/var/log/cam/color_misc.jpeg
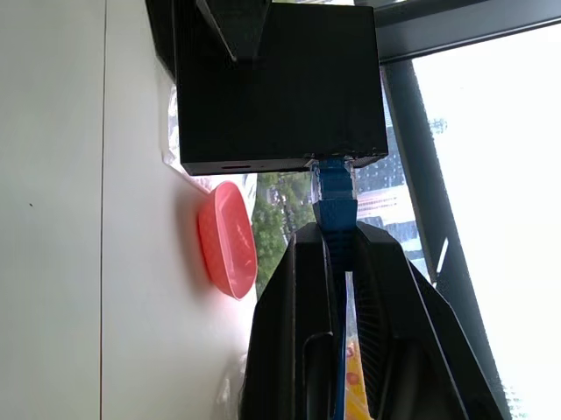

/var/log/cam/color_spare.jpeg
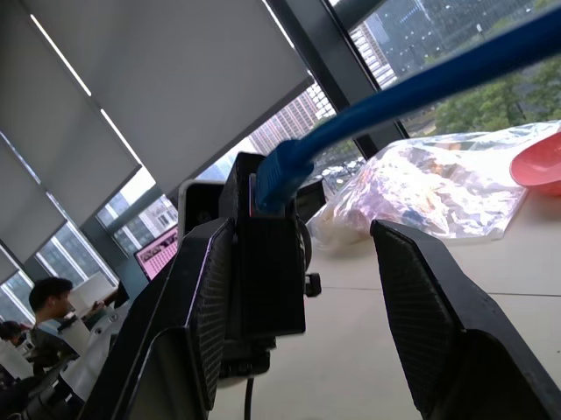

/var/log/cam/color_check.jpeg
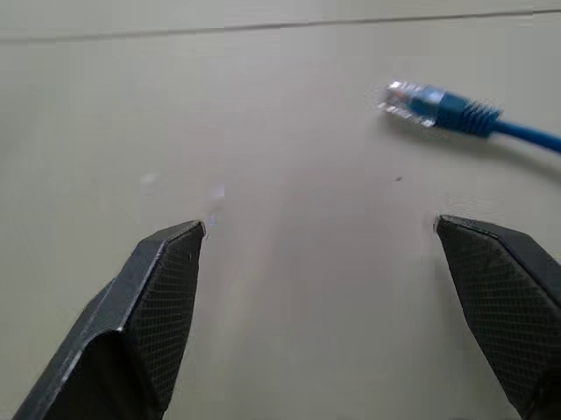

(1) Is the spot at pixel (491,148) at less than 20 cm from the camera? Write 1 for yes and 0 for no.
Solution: 1
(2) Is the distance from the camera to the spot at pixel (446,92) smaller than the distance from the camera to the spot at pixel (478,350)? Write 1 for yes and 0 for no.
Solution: 0
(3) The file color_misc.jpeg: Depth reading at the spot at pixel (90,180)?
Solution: 27.5 cm or so.
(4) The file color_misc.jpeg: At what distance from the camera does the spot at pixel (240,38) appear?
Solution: Close to 9.2 cm.
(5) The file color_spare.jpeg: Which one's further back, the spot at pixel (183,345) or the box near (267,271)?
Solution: The box near (267,271) lies farther out.
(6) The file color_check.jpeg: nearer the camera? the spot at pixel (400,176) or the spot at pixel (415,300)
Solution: The spot at pixel (415,300) is nearer.
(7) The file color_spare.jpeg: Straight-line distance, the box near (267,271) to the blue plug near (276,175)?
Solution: Close to 3.3 cm.
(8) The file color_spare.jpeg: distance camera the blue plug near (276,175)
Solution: Estimated at 9.1 cm.
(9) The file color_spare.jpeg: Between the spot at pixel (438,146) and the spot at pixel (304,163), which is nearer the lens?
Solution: The spot at pixel (304,163) is closest.
